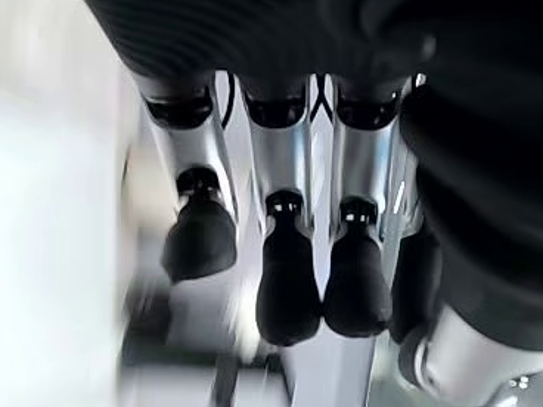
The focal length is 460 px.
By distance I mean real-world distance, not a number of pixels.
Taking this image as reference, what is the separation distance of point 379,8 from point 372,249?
0.080 metres

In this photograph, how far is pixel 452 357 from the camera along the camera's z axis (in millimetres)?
93

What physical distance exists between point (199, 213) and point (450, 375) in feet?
0.265

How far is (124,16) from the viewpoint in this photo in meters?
0.087

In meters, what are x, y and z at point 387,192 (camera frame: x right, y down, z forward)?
(0.034, -0.003, 0.135)

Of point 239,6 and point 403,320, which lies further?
point 403,320

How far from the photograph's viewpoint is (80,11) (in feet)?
1.306

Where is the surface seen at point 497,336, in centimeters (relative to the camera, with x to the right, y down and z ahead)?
(4.2, 2.4, 7.9)

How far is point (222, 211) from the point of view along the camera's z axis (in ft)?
0.461

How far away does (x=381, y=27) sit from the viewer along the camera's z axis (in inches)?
2.55

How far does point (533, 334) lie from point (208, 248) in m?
0.087

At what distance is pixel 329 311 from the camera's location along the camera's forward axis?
13.0 cm

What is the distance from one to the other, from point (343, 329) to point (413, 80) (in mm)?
73

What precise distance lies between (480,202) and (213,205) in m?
0.090

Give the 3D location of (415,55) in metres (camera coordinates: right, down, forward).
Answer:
(0.019, -0.020, 0.064)

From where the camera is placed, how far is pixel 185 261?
0.132 m

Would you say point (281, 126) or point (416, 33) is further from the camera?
point (281, 126)

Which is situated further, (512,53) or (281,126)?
(281,126)

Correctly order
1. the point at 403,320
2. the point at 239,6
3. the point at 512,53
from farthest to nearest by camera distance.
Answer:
the point at 403,320 > the point at 239,6 > the point at 512,53

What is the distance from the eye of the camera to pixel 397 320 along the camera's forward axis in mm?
123

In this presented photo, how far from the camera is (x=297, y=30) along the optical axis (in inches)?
3.08

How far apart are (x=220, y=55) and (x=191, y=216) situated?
5.8 cm

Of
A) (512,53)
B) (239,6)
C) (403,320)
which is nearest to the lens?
(512,53)
